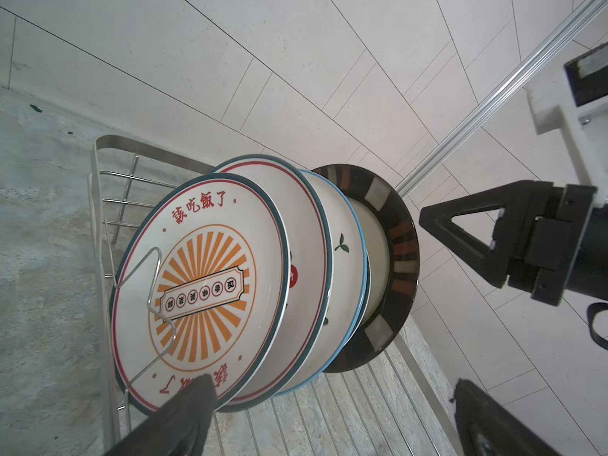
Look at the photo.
In this wrist-cam shot, is the plate at 215,227 on the left or the right side of the fingers? left
Say the move that gets the fingers lined up with the dish rack at 367,410. Give it in centimeters. Digits only. Count right and down as positive. (5.4, 29.4)
What advance is still needed to bring the fingertips level with the dish rack at 367,410? Give it in centimeters. Digits only. 17.4
Can you tell how far the plate at 215,227 is from the camera? Give it in centimeters. Digits only. 22.4
